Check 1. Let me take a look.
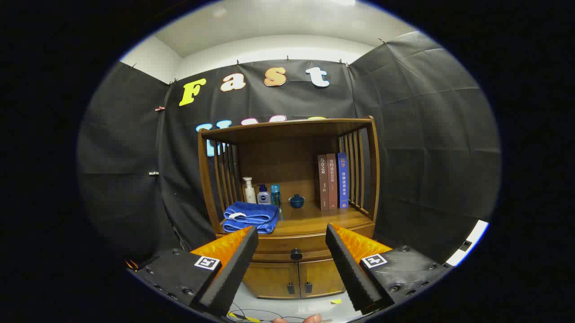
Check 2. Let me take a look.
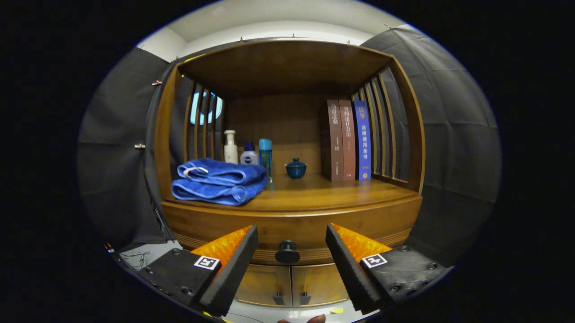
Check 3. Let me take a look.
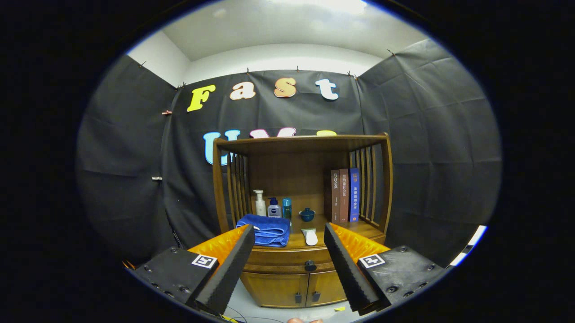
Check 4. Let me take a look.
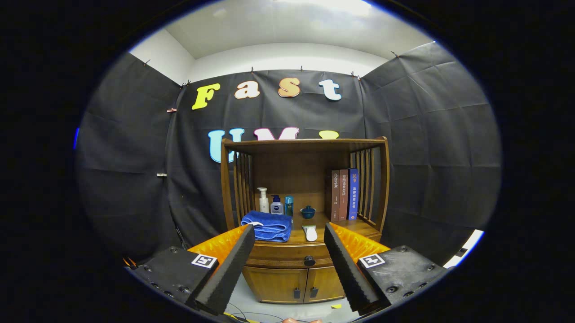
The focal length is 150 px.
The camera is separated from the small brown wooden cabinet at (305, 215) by 0.667 m.
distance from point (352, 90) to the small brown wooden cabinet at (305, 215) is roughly 1.375 m
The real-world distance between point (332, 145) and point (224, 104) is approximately 1.109 m.
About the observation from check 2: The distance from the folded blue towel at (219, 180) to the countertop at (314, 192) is 0.192 m.
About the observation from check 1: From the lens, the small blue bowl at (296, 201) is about 0.643 m away.
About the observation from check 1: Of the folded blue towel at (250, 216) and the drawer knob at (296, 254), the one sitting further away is the folded blue towel.
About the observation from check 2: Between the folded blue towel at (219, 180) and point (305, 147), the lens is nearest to the folded blue towel at (219, 180).
